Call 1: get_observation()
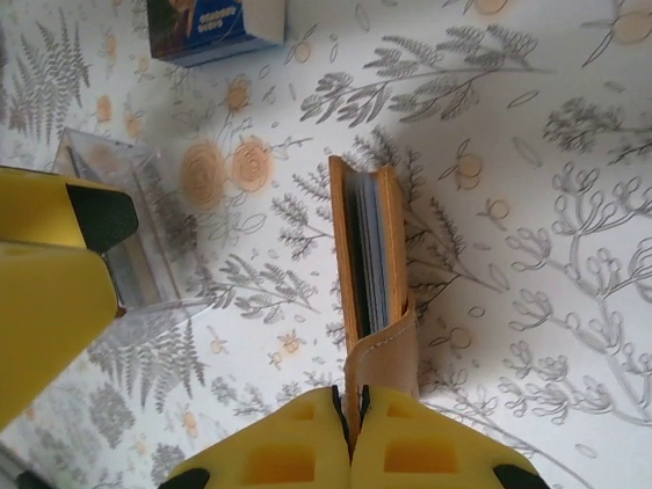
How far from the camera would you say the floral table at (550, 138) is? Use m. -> 0.154m.
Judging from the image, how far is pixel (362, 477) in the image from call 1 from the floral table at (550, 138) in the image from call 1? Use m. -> 0.137m.
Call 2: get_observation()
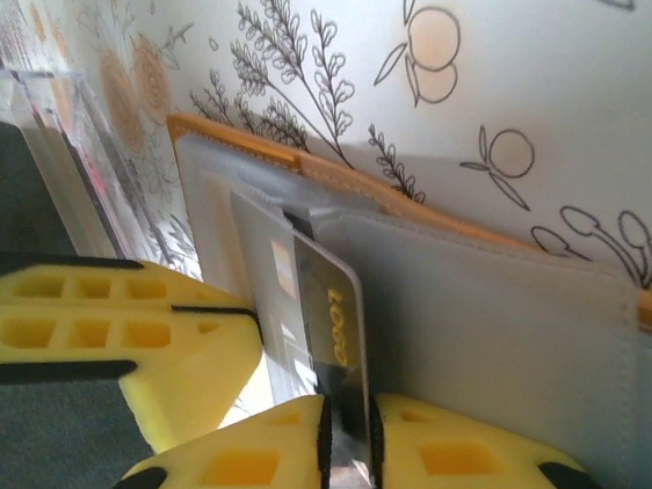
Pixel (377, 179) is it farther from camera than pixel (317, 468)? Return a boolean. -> True
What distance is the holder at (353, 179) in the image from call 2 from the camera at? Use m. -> 0.089m.
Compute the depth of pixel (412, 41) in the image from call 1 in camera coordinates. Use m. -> 0.180m.
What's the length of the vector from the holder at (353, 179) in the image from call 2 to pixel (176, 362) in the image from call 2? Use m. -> 0.055m.
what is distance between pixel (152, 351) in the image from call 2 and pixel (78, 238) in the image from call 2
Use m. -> 0.139m.
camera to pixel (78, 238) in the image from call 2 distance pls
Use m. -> 0.214m.
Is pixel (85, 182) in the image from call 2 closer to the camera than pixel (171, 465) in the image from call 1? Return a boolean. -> True
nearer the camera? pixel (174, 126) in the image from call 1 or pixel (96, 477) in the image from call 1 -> Pixel (174, 126) in the image from call 1.
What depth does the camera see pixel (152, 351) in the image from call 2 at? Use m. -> 0.101m.
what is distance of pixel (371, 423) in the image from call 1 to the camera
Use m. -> 0.075m.
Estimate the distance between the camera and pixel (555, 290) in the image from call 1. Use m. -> 0.159m.
